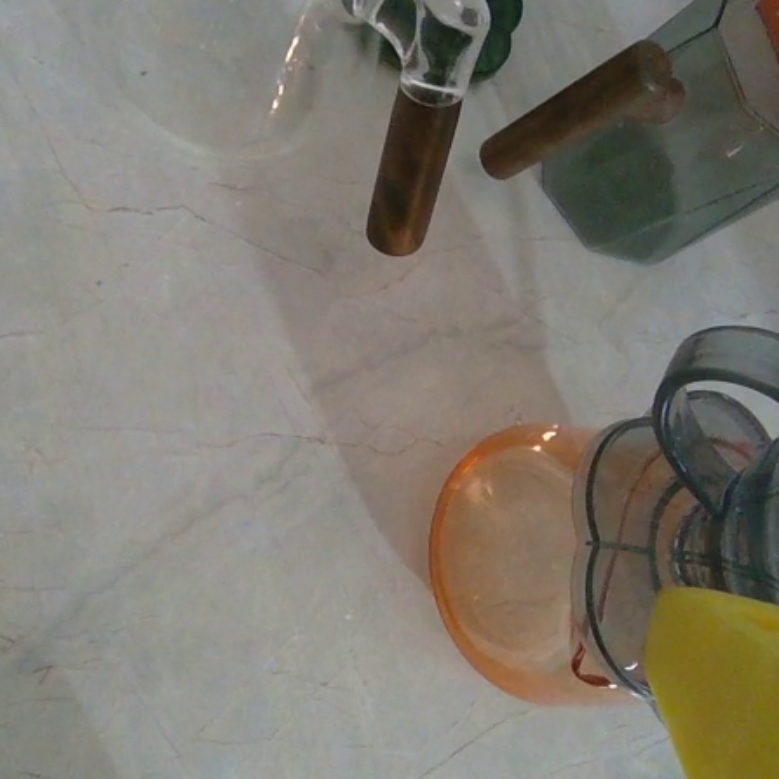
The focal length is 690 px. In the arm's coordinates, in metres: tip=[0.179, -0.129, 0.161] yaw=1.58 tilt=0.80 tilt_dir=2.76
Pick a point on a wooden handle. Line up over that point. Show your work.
Wooden handle: at (577, 108)
Going straight down, the gripper lands at: (136, 589)
Offset right in the picture ≈ 0.139 m
Offset up in the picture ≈ 0.167 m
Picture right, in the arm's axes = (cos(yaw), sin(yaw)) = (cos(1.58), sin(1.58)) = (-0.009, 1.000)
Picture up, in the arm's axes = (-sin(yaw), cos(yaw)) = (-1.000, -0.009)
Move = offset right × picture right + offset up × picture up = 0.139 × (-0.009, 1.000) + 0.167 × (-1.000, -0.009) = (-0.168, 0.137) m
New position = tip + move = (0.179, -0.129) + (-0.168, 0.137) = (0.011, 0.008) m
Distance to move = √((-0.168)² + 0.137²) = 0.217 m
Lined up before moving (within 0.02 m)? 0.217 ≥ 0.02, so no
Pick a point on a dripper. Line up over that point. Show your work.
Dripper: at (760, 490)
Going straight down, the gripper lands at: (136, 589)
Offset right in the picture ≈ 0.101 m
Offset up in the picture ≈ 0.022 m
Picture right, in the arm's axes = (cos(yaw), sin(yaw)) = (cos(1.58), sin(1.58)) = (-0.009, 1.000)
Picture up, in the arm's axes = (-sin(yaw), cos(yaw)) = (-1.000, -0.009)
Move = offset right × picture right + offset up × picture up = 0.101 × (-0.009, 1.000) + 0.022 × (-1.000, -0.009) = (-0.023, 0.101) m
New position = tip + move = (0.179, -0.129) + (-0.023, 0.101) = (0.156, -0.028) m
Distance to move = √((-0.023)² + 0.101²) = 0.104 m
Lined up before moving (within 0.02 m)? 0.104 ≥ 0.02, so no
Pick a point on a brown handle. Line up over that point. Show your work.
Brown handle: at (412, 176)
Going straight down, the gripper lands at: (136, 589)
Offset right in the picture ≈ 0.071 m
Offset up in the picture ≈ 0.128 m
Picture right, in the arm's axes = (cos(yaw), sin(yaw)) = (cos(1.58), sin(1.58)) = (-0.009, 1.000)
Picture up, in the arm's axes = (-sin(yaw), cos(yaw)) = (-1.000, -0.009)
Move = offset right × picture right + offset up × picture up = 0.071 × (-0.009, 1.000) + 0.128 × (-1.000, -0.009) = (-0.129, 0.070) m
New position = tip + move = (0.179, -0.129) + (-0.129, 0.070) = (0.050, -0.059) m
Distance to move = √((-0.129)² + 0.070²) = 0.147 m
Lined up before moving (within 0.02 m)? 0.147 ≥ 0.02, so no
